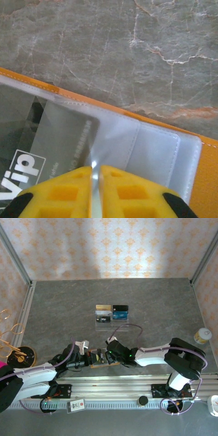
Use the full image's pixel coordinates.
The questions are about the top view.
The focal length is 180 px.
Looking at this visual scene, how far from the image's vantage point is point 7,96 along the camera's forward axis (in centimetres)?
10.9

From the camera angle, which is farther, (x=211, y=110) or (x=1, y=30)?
(x=1, y=30)

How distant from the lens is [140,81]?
10.4cm

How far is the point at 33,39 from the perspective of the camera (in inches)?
5.01

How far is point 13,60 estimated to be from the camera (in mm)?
128

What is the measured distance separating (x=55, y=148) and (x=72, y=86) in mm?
41

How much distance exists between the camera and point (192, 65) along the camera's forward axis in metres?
0.100

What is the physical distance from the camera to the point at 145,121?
9.9 centimetres

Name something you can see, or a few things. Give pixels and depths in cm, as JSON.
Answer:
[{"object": "sleeved VIP card", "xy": [41, 136], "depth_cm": 9.7}]

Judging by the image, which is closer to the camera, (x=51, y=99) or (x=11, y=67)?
(x=51, y=99)

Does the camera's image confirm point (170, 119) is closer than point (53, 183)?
No

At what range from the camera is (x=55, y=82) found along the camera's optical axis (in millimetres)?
117

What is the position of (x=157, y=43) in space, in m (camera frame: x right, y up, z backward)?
(0.029, 0.039, -0.106)

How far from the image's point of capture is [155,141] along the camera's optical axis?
88 mm

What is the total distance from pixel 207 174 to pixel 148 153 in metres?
0.029

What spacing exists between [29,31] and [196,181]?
0.144 meters

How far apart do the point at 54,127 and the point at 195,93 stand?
3.06 inches

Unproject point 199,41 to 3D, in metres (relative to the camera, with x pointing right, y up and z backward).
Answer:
(0.050, 0.037, -0.101)
